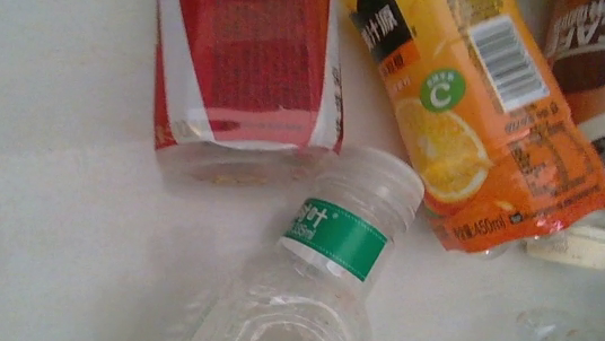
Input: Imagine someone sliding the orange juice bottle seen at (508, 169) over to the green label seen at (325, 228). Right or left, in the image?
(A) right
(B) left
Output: (B)
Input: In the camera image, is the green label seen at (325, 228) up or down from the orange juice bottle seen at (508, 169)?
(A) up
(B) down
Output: (B)
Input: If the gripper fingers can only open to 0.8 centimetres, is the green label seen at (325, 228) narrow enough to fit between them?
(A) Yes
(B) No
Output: (B)
